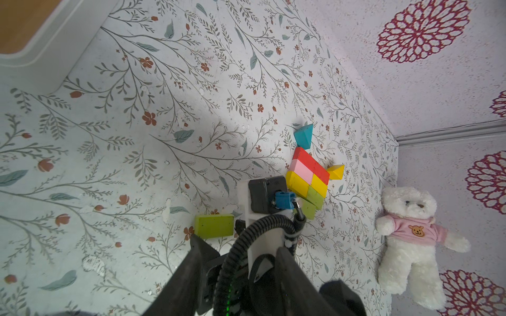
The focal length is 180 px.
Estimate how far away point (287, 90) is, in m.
0.392
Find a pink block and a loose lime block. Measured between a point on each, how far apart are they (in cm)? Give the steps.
Pink block: at (306, 177), depth ≈ 38.7 cm
Loose lime block: at (214, 225), depth ≈ 26.3 cm
Offset across the image ≈ 19.1 cm
Depth offset = 38.7 - 26.3 = 12.4 cm
Total distance = sqrt(offset across the image^2 + depth offset^2) = sqrt(19.1^2 + 12.4^2) = 22.8 cm
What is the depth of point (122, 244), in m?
0.210
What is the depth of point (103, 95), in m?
0.217
